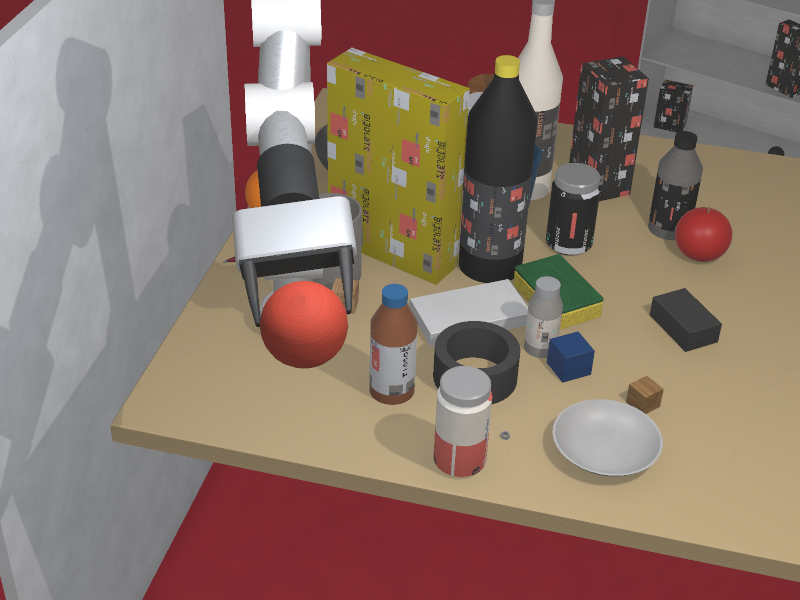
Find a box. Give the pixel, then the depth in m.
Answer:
(609, 122), 1.832 m

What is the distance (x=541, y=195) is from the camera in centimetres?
191.6

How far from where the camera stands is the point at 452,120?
160.2 centimetres

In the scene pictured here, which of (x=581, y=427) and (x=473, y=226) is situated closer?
(x=581, y=427)

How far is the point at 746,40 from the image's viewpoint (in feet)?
11.350

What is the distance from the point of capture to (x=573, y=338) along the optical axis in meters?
1.596

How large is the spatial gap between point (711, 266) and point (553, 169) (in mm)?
314

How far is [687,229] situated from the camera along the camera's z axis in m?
1.766

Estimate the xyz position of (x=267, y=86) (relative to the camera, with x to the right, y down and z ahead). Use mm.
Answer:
(-139, -223, 1351)

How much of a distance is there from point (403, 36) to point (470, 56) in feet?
0.774

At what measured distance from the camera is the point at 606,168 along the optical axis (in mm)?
1882

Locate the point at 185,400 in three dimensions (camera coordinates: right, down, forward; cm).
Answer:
(-25.7, 12.0, 154.8)

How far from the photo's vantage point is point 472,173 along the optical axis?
5.456 feet

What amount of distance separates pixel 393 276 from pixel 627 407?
0.393m

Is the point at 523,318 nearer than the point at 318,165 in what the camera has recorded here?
Yes

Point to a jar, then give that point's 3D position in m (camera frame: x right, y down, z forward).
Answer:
(573, 209), at (0.235, -0.123, 1.751)

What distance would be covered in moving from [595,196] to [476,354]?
0.297 metres

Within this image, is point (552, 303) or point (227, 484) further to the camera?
point (227, 484)

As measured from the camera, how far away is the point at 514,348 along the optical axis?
1567mm
